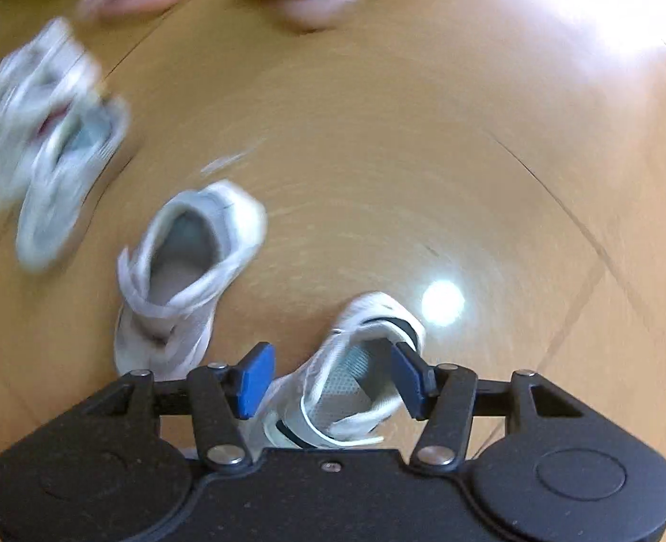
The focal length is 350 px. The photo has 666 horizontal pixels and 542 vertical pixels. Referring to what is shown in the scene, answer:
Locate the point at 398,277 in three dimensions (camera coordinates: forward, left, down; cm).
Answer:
(22.3, -4.2, 0.4)

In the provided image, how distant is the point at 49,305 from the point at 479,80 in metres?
0.395

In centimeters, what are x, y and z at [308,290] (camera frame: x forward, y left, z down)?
(22.2, 1.6, 1.2)

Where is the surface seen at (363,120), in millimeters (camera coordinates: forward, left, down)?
(225, -21, -105)

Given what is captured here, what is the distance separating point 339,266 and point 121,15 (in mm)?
325

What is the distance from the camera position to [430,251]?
0.733 feet

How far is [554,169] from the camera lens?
0.227 metres

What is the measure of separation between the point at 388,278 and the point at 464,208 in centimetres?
7.3

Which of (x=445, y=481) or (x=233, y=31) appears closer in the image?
(x=445, y=481)

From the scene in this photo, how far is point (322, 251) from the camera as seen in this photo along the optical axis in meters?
0.222

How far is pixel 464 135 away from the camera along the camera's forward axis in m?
0.226

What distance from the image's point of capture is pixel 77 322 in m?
0.214

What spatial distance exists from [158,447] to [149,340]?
6.24 inches

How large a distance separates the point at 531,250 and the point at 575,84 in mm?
177

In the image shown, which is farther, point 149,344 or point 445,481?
point 149,344

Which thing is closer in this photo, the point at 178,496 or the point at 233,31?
the point at 178,496

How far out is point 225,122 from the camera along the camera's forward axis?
0.724 feet

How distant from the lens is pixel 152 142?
220 millimetres

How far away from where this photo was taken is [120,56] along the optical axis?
0.728 ft

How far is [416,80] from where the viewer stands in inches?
8.94

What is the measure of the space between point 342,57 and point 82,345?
11.74 inches
